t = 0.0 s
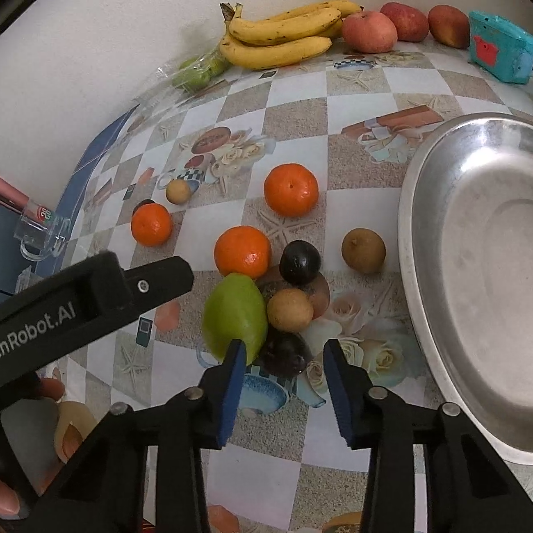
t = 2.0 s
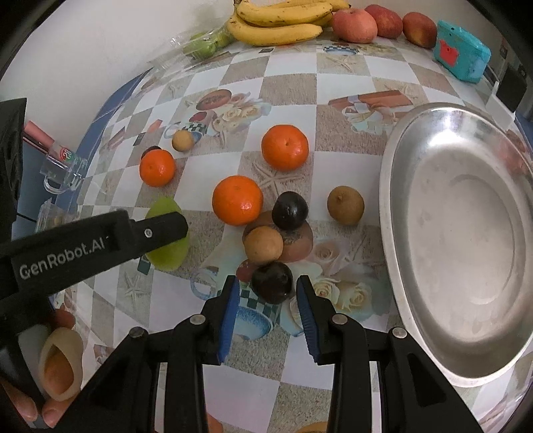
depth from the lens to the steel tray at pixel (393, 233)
9.8 cm
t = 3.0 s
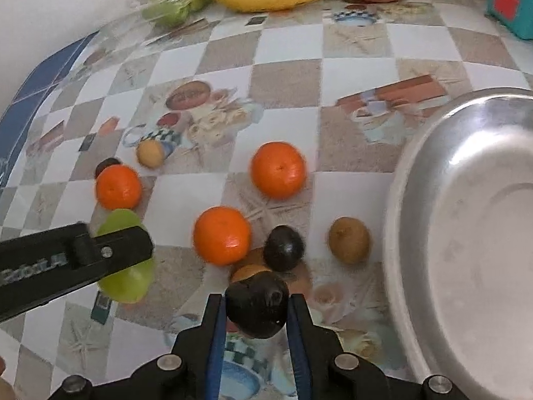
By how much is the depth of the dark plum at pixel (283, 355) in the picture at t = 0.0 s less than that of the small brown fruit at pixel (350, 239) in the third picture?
3.4 cm
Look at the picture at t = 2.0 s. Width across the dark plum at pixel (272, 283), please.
2.7 cm
